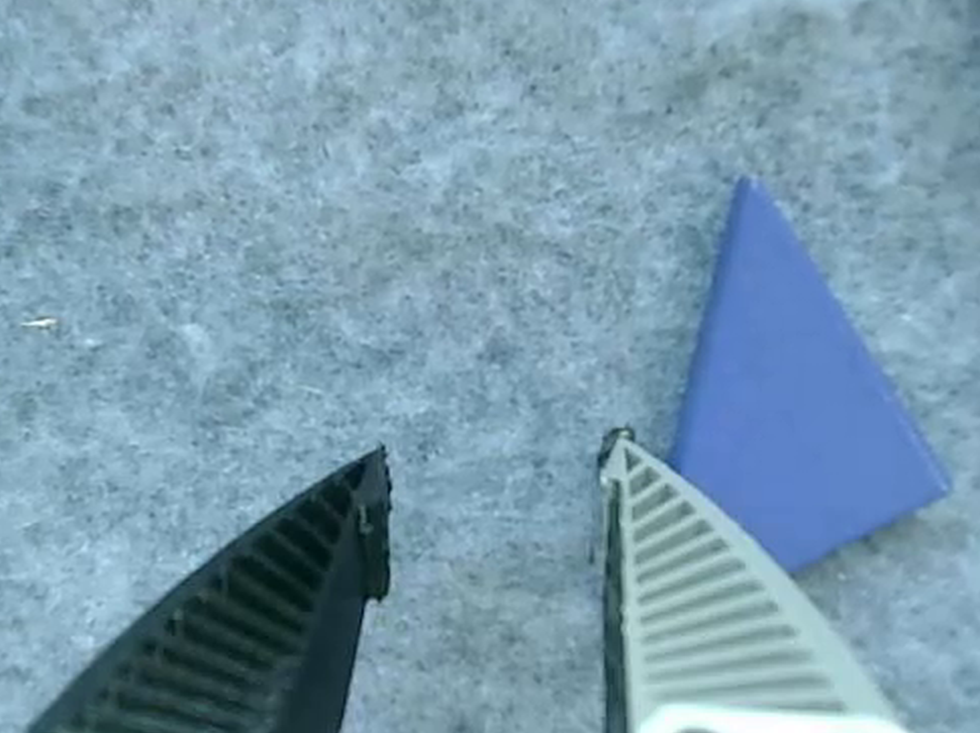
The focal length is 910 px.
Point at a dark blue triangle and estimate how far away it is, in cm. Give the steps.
Position in the image: (799, 437)
Edges: (676, 444), (853, 331)
Size in pixels = √((853 − 676)² + (444 − 331)²) = 210 px
Actual size ≈ 2.6 cm
Distance = focal length × actual size ÷ size in pixels = 910 × 2.6 ÷ 210 = 11.3 cm
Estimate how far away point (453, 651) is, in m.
0.140
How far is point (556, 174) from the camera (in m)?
0.123
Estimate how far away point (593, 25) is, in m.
0.119
